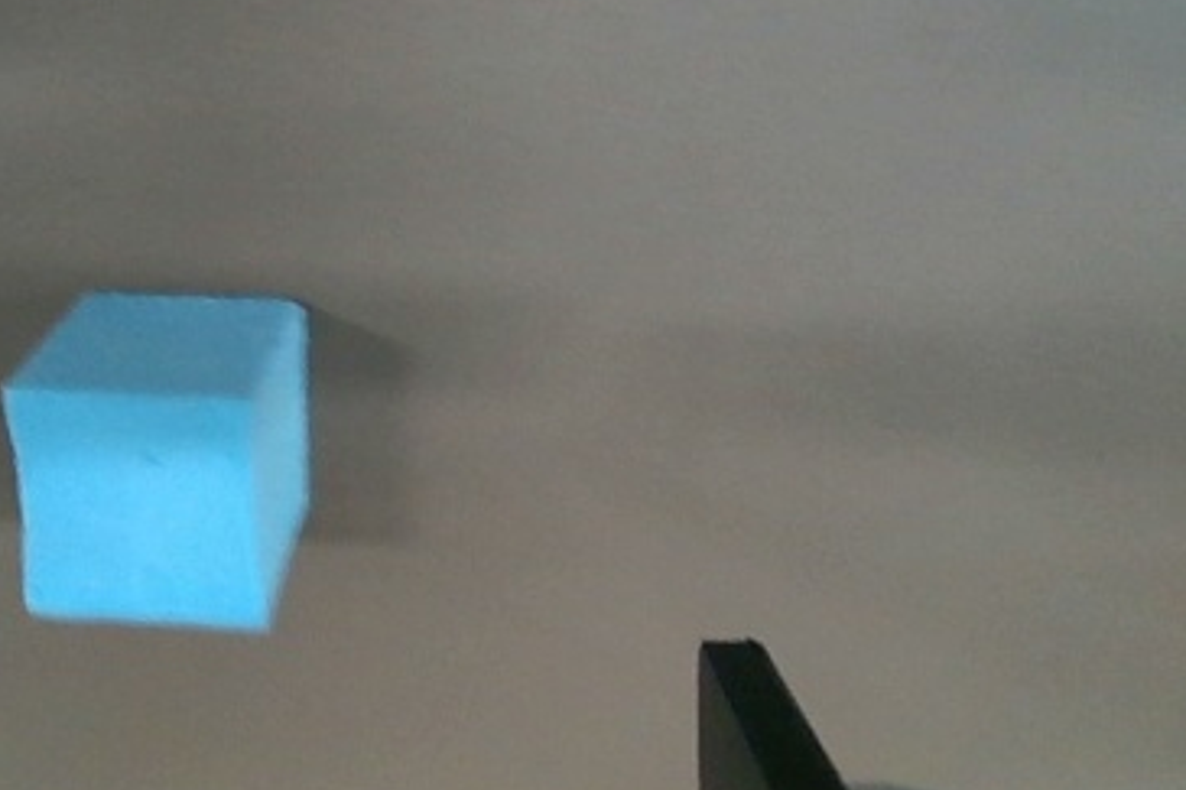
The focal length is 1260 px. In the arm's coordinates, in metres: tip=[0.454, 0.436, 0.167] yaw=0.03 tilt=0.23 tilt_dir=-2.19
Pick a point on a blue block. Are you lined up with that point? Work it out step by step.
Blue block: at (157, 463)
Spot straight below the gripper: (454, 259)
Offset right in the picture: about -0.056 m
Offset up in the picture: about -0.022 m
Picture right, in the arm's axes = (cos(yaw), sin(yaw)) = (cos(0.03), sin(0.03)) = (1.000, 0.030)
Picture up, in the arm's axes = (-sin(yaw), cos(yaw)) = (-0.030, 1.000)
Move = offset right * picture right + offset up * picture up = -0.056 * (1.000, 0.030) + (-0.022) * (-0.030, 1.000) = (-0.055, -0.024) m
Target = tip + move = (0.454, 0.436) + (-0.055, -0.024) = (0.399, 0.412) m
Distance to move = sqrt((-0.055)^2 + (-0.024)^2) = 0.060 m
Lined up (within 0.02 m)? 0.060 >= 0.02, so no
